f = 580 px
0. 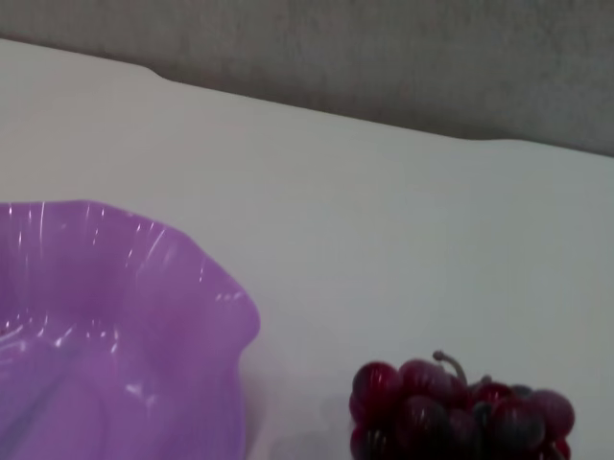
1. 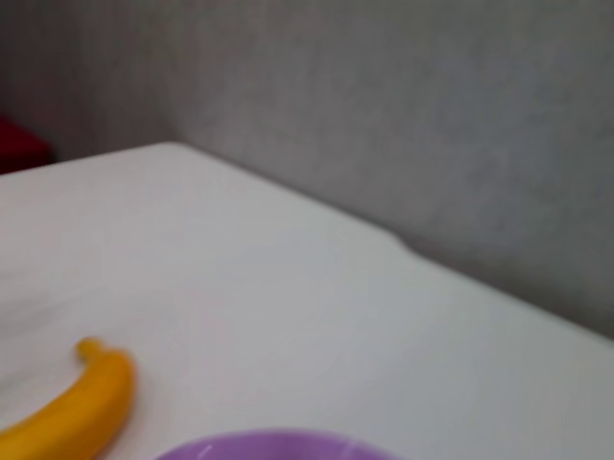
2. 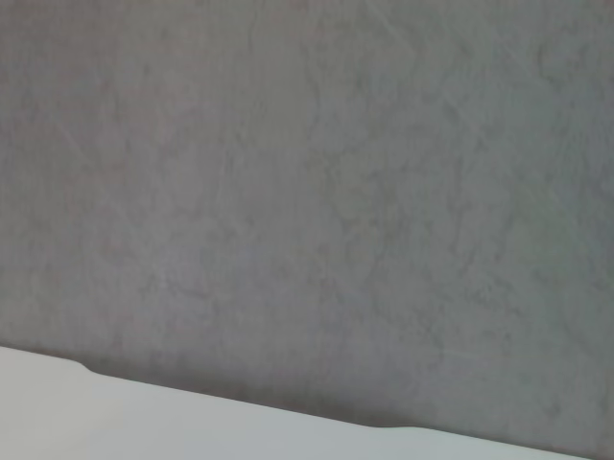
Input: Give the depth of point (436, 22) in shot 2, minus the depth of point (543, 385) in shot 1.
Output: 8.7 centimeters
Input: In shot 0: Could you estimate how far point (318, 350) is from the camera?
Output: around 30.5 centimeters
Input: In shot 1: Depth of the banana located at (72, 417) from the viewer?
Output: around 34.2 centimeters
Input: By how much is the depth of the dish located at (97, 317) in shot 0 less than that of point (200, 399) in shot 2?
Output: 32.2 centimeters
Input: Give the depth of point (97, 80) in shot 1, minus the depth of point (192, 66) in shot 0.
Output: 40.6 centimeters
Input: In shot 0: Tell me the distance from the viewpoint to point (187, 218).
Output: around 40.7 centimeters
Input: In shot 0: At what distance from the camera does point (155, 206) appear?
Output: around 41.8 centimeters
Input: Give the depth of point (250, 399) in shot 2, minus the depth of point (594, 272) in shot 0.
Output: 27.6 centimeters
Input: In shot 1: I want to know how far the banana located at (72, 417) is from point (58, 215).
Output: around 37.2 centimeters
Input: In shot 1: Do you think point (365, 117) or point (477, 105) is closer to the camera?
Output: point (477, 105)
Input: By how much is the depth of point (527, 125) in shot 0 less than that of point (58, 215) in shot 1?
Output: 11.1 centimeters
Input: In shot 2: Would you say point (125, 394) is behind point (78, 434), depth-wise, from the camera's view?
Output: yes
